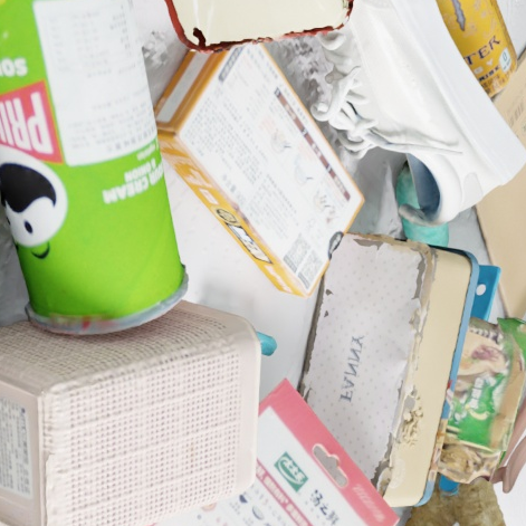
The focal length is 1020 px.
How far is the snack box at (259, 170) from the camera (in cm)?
55.9
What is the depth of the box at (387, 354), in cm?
64.9
